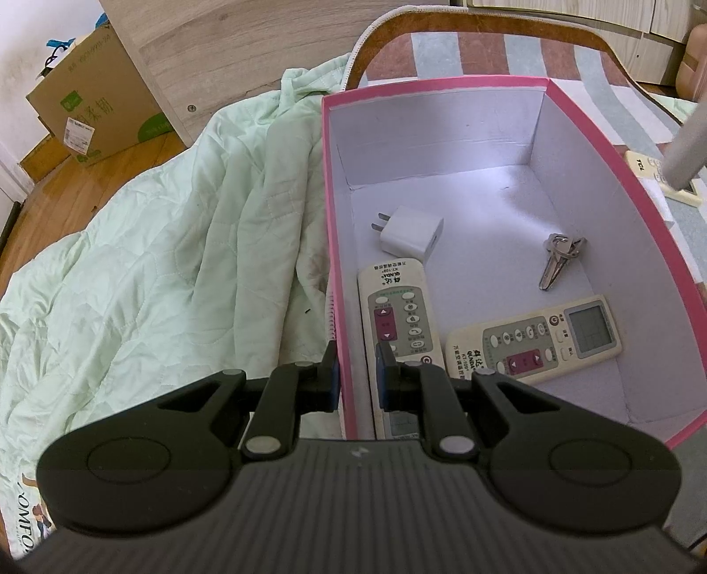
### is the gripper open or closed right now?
it's open

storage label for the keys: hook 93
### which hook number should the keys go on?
hook 93

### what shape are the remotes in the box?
long rounded rectangles

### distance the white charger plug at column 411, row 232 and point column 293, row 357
0.137 meters

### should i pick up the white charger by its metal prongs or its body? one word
body

